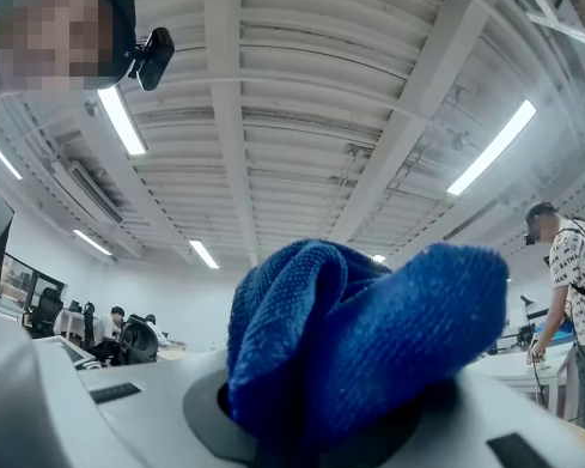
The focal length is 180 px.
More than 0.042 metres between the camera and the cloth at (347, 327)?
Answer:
yes
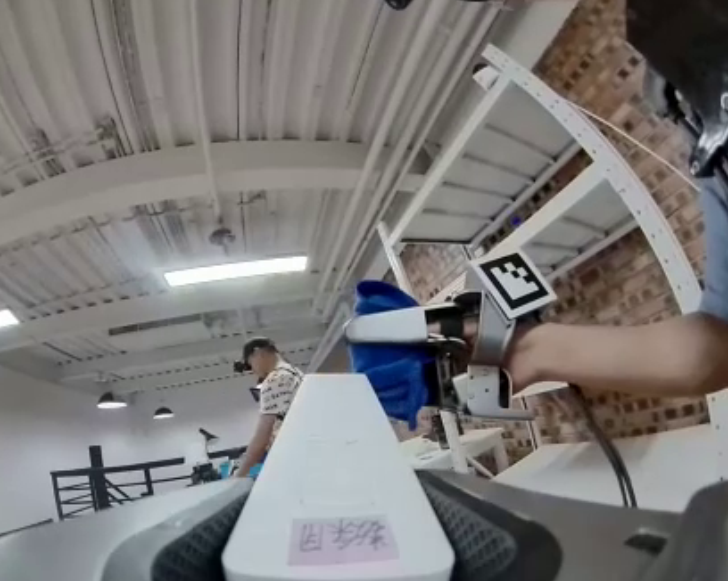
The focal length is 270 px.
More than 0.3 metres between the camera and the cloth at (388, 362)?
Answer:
no
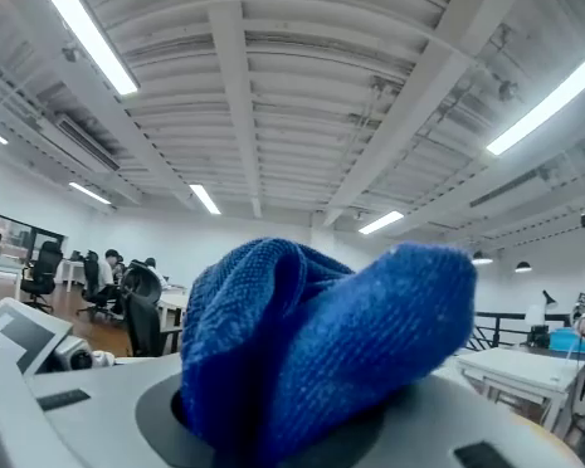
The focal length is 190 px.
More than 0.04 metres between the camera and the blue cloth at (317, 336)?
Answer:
yes
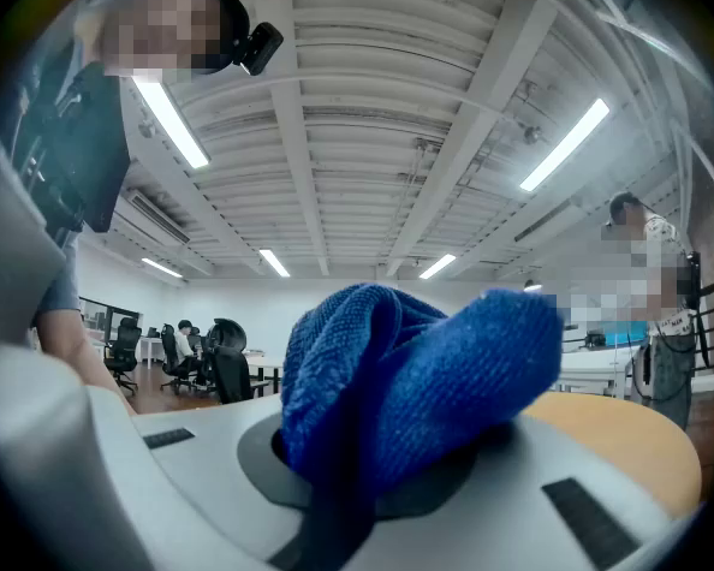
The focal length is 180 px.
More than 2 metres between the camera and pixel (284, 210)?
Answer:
yes
